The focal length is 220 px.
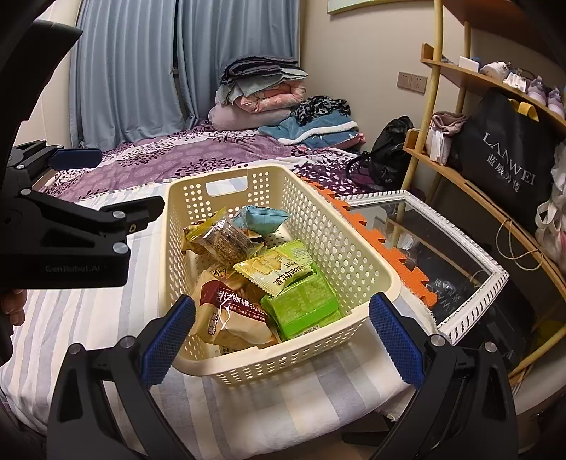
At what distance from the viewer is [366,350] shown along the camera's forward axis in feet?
0.686

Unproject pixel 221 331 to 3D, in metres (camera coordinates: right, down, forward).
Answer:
(-0.049, 0.079, 0.157)

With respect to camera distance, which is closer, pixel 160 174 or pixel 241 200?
pixel 241 200

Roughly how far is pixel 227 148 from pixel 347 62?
92.5cm

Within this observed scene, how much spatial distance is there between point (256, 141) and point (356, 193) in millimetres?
692

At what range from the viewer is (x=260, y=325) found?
6.96 inches

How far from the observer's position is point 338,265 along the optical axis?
242 mm

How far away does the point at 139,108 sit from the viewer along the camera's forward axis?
1121 mm

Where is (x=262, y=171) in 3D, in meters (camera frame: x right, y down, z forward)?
(-0.033, -0.101, 0.348)

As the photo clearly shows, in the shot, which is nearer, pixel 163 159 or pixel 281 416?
pixel 281 416

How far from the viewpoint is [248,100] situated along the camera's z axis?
116.8 cm

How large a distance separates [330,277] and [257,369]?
14.2 cm

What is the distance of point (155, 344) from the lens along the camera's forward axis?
0.065 meters

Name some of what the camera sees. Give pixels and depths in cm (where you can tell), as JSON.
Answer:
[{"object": "basket", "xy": [356, 254], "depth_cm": 21.2}, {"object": "framed mirror", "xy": [470, 254]}]

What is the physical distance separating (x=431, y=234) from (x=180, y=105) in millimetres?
1624

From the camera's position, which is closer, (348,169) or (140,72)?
(348,169)

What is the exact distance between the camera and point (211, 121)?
1.330 metres

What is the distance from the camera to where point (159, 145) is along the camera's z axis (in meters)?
1.101
